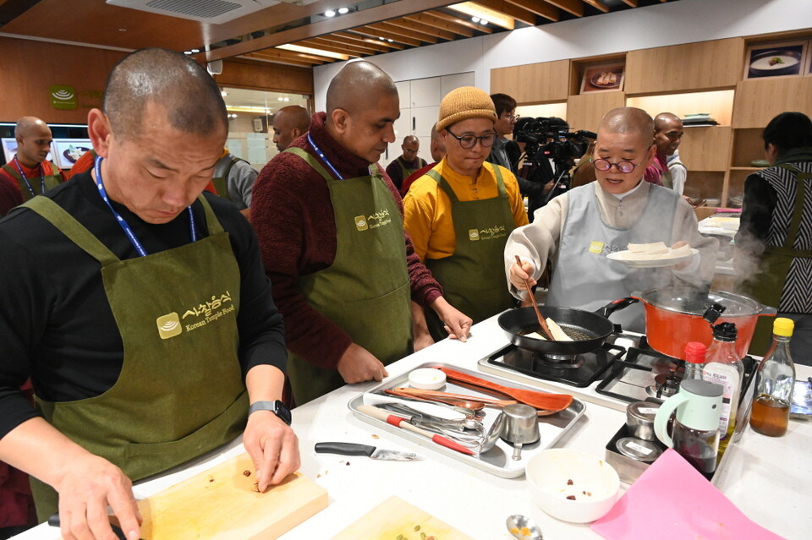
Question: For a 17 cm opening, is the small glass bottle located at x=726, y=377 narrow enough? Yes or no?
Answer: Yes

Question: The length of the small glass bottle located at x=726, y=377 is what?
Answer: Best guess, 26 cm.

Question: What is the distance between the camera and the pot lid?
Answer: Somewhere near 166 cm.

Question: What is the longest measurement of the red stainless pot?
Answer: Around 31 cm long.

